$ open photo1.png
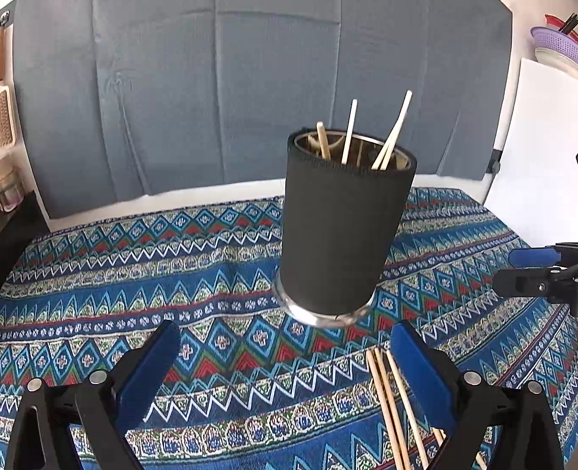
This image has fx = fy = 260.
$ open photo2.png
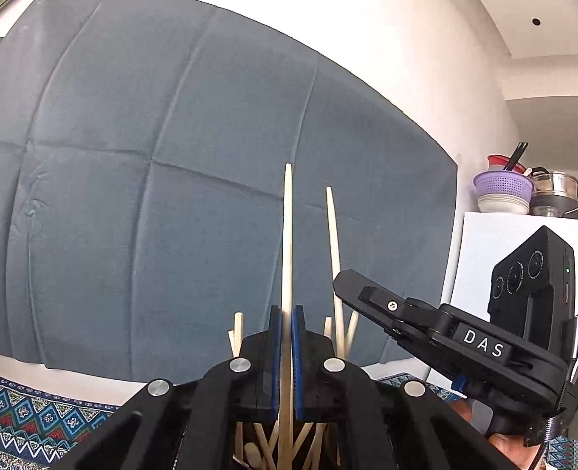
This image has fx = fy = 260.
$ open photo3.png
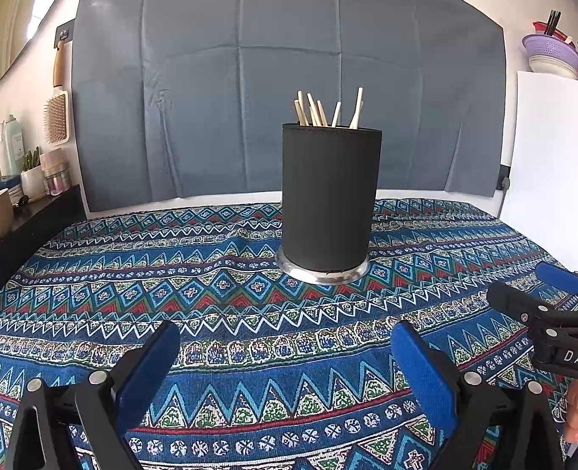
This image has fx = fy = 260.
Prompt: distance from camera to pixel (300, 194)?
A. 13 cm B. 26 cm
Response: B. 26 cm

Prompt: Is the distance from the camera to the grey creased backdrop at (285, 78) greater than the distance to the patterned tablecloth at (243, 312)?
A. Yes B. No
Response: A. Yes

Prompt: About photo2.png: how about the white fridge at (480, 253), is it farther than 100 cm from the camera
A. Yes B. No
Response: B. No

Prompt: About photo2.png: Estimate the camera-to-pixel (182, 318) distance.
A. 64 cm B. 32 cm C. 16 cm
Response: B. 32 cm

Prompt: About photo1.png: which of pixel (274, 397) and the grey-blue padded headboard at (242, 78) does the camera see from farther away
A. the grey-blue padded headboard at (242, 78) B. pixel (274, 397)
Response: A. the grey-blue padded headboard at (242, 78)

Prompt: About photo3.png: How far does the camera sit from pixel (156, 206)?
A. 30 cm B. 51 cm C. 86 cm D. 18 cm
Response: B. 51 cm

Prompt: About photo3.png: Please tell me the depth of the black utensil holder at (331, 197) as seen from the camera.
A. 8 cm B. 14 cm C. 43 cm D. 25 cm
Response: D. 25 cm

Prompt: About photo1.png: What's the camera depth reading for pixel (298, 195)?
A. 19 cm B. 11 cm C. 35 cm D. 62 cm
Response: A. 19 cm

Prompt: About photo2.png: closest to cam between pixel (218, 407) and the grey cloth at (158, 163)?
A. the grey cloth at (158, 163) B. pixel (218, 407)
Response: B. pixel (218, 407)

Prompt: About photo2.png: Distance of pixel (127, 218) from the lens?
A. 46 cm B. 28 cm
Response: B. 28 cm

